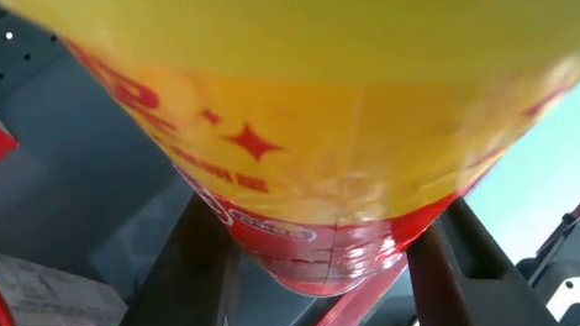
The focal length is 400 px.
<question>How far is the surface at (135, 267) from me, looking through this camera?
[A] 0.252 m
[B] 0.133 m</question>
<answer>A</answer>
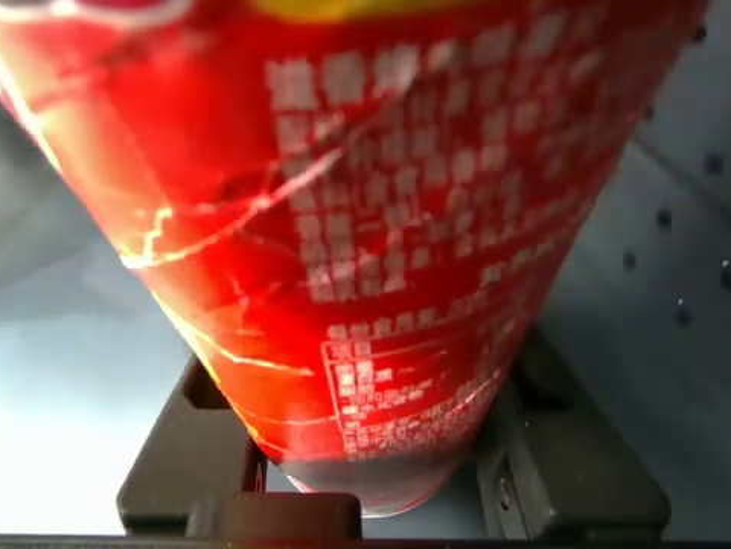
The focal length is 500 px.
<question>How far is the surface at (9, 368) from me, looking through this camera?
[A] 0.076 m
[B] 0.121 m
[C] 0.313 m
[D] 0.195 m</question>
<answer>D</answer>
